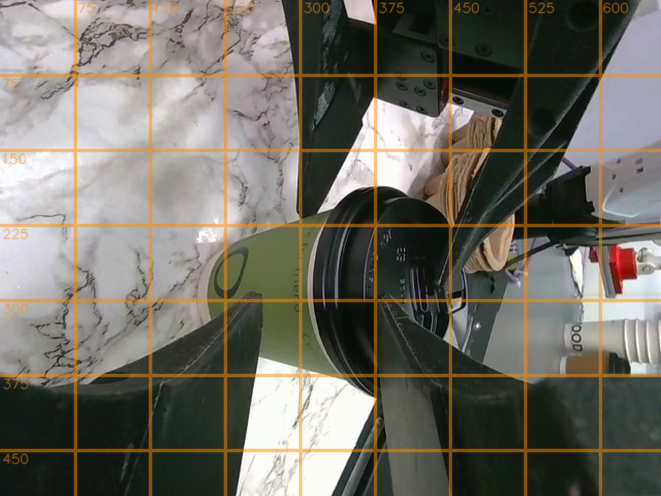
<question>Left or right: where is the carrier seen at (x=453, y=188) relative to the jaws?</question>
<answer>right</answer>
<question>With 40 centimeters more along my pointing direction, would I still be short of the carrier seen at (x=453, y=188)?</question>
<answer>no</answer>
